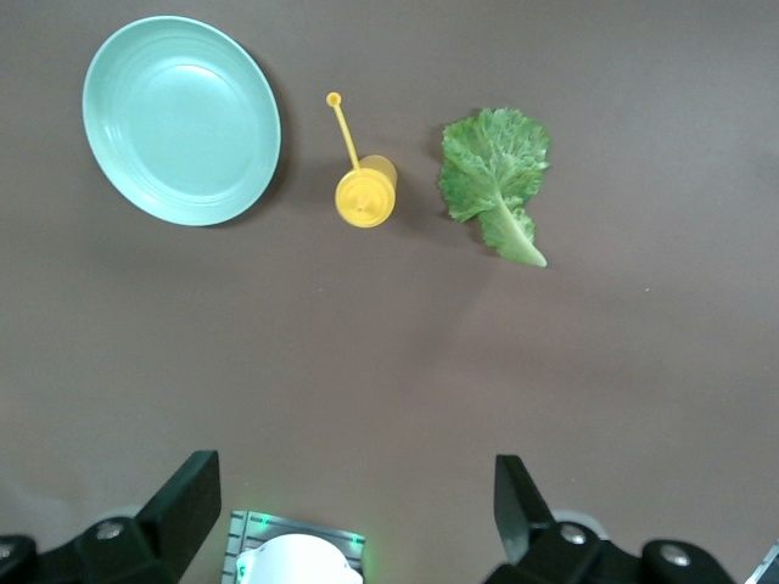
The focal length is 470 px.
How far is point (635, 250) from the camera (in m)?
0.528
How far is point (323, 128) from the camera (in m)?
0.491
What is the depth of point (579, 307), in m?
0.553
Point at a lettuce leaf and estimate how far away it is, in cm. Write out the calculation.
Position in the image: (496, 149)
Edges: (492, 246), (495, 110)
Size in the image = sqrt((495 - 492)^2 + (246 - 110)^2) = 136 px
True size: about 13.9 cm
Depth = focal length * true size / size in the image = 470 * 13.9 / 136 = 48.0 cm
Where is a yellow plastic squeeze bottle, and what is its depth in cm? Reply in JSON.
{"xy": [366, 187], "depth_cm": 36.2}
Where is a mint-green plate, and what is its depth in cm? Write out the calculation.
Position in the image: (183, 124)
Edges: (97, 162), (264, 79)
Size in the image = sqrt((264 - 97)^2 + (162 - 79)^2) = 186 px
True size: about 19.6 cm
Depth = focal length * true size / size in the image = 470 * 19.6 / 186 = 49.5 cm
